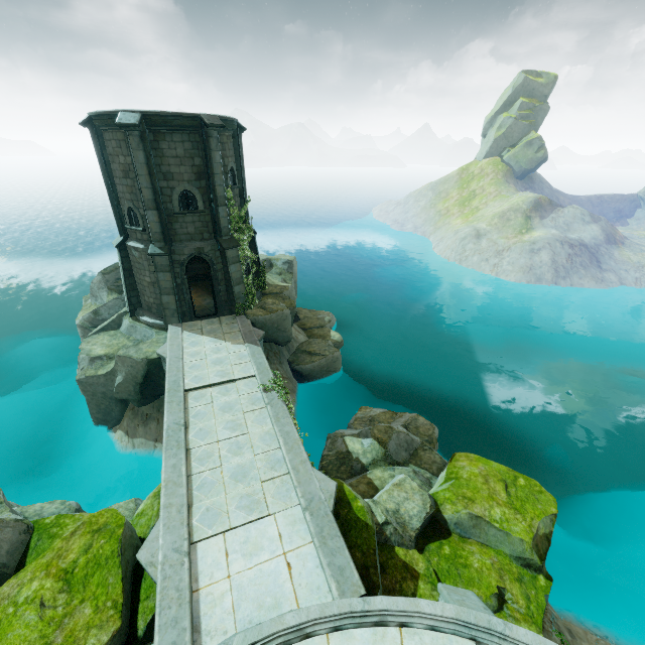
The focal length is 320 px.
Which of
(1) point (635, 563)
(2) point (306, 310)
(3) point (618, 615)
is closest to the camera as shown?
(3) point (618, 615)

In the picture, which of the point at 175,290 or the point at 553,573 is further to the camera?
the point at 175,290

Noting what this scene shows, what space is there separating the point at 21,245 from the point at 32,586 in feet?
337

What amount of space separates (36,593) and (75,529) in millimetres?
1342

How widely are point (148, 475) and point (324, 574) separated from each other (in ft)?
39.6

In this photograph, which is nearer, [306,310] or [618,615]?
[618,615]

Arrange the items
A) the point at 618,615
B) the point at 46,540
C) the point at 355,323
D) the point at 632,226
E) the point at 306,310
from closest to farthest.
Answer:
the point at 46,540
the point at 618,615
the point at 306,310
the point at 355,323
the point at 632,226

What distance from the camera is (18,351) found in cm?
2938

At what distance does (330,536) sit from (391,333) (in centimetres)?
3370

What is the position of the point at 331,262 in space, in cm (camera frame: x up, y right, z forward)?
(1171, 167, 6300)

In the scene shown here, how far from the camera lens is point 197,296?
69.0ft

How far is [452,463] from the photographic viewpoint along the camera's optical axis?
41.8 ft

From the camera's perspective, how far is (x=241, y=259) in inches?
733

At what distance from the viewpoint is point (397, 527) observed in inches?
396

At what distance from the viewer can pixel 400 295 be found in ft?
147

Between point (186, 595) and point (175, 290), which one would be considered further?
point (175, 290)

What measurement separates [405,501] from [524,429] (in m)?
19.8

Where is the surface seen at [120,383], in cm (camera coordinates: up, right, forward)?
(-304, -1007, 1608)

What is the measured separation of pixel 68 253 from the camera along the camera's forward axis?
248 ft

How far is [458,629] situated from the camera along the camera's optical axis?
6473 millimetres

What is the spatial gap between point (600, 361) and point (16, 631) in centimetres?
4089

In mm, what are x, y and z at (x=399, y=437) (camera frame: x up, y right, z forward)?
(-5297, 3539, 14805)

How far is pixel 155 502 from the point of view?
10008 millimetres
